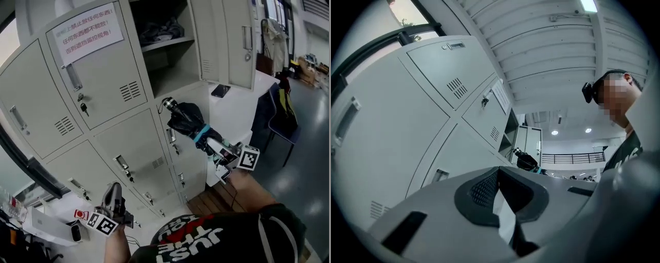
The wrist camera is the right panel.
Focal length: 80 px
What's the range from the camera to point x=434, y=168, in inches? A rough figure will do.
Around 7 in.
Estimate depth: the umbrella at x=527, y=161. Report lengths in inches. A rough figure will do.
Around 14 in.
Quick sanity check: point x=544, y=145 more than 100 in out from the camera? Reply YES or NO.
YES.
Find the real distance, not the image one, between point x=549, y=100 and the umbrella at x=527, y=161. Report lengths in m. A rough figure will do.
Around 1.51 m.
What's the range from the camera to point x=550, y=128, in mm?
Around 5063 mm.
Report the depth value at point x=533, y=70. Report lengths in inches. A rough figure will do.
Around 44 in.
